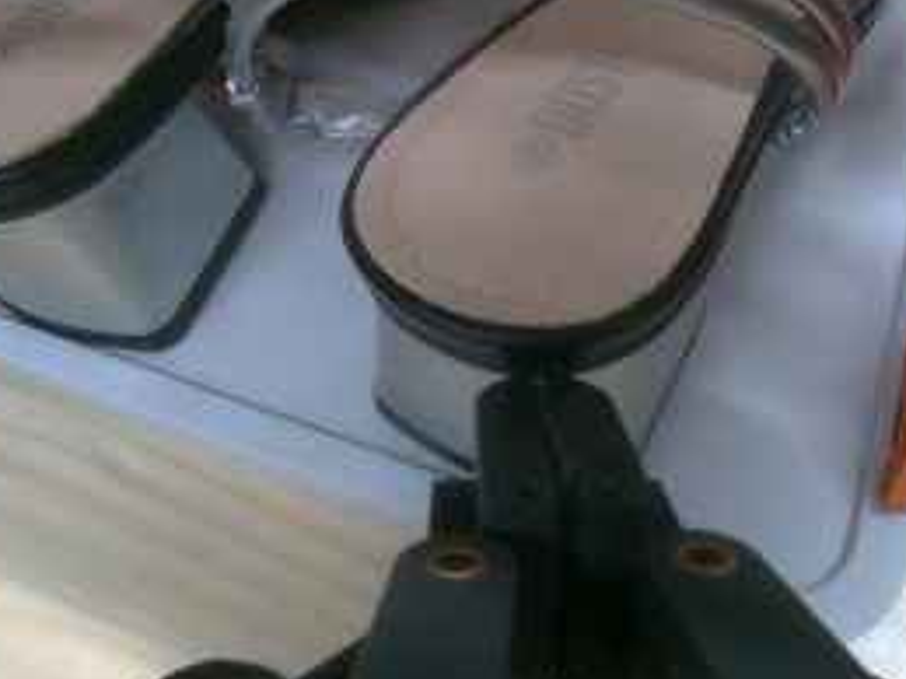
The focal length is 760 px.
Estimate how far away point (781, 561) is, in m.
0.130
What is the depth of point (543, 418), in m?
0.089
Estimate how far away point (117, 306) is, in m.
0.154
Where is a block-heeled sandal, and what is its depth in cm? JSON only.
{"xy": [543, 194], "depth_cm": 10.3}
